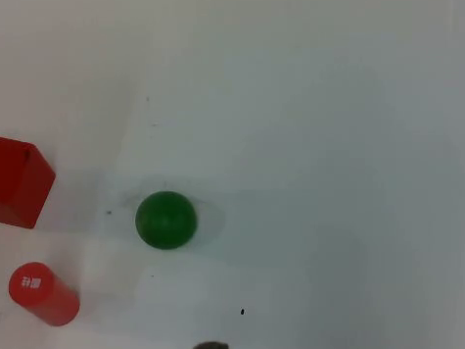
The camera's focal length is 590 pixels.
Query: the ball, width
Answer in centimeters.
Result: 4.4 centimeters
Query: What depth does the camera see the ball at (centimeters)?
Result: 42.0 centimeters
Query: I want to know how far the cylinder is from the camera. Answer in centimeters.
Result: 37.7 centimeters
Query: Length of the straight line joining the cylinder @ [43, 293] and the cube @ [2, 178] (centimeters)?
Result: 9.8 centimeters
